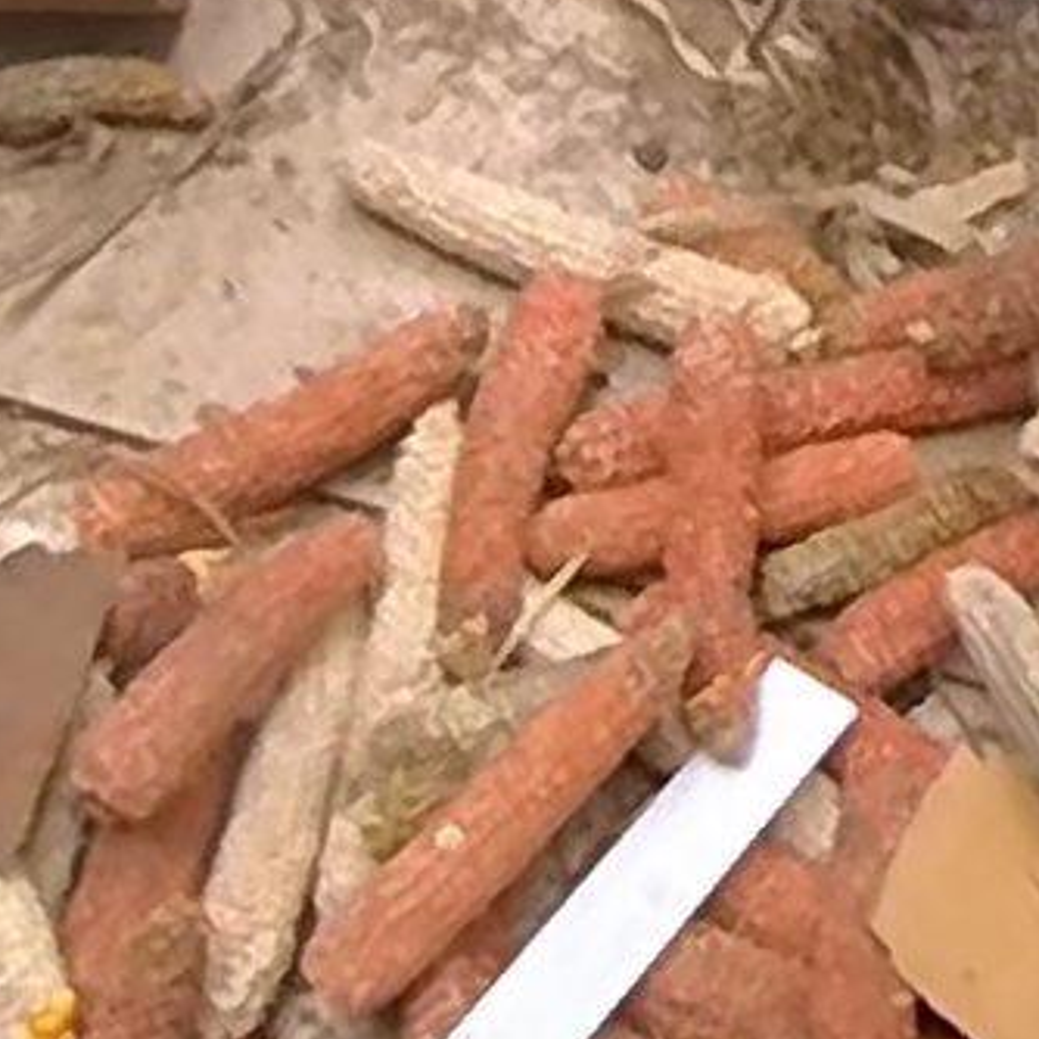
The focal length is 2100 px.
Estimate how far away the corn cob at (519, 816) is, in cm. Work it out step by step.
Edge pixels: (319, 1003), (689, 633)
True span ≈ 14.6 cm
Span in pixels = √((689 − 319)² + (1003 − 633)²) = 523 px
Distance = focal length × true span / span in pixels = 2100 × 14.6 / 523 = 58.6 cm
